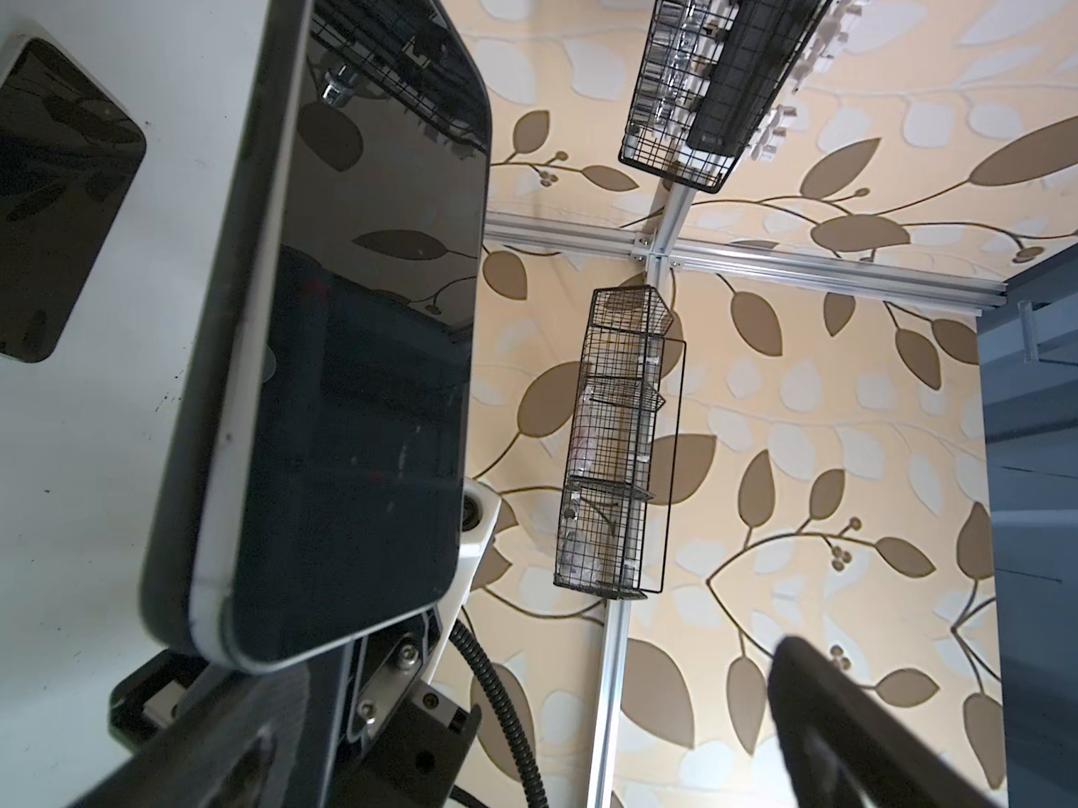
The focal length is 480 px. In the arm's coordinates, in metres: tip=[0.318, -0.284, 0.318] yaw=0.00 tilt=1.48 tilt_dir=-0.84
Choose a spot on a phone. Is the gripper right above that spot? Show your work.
Phone: pixel (305, 530)
Where the gripper would land: (351, 642)
Gap right in the image ≈ 0.019 m, ignoring height (the point only appears left of the landing spot because of the viewpoint)
Gap up in the image ≈ 0.017 m
Image right, in the arm's axes = (cos(yaw), sin(yaw)) = (cos(0.00), sin(0.00)) = (1.000, 0.000)
Image up, in the arm's axes = (-sin(yaw), cos(yaw)) = (0.000, 1.000)
Move = gap right × image right + gap up × image up = 0.019 × (1.000, 0.000) + 0.017 × (0.000, 1.000) = (0.019, 0.017) m
Goal = tip + move = (0.318, -0.284) + (0.019, 0.017) = (0.337, -0.267) m
Distance to move = √(0.019² + 0.017²) = 0.025 m
Lined up (within 0.02 m)? 0.025 ≥ 0.02, so no
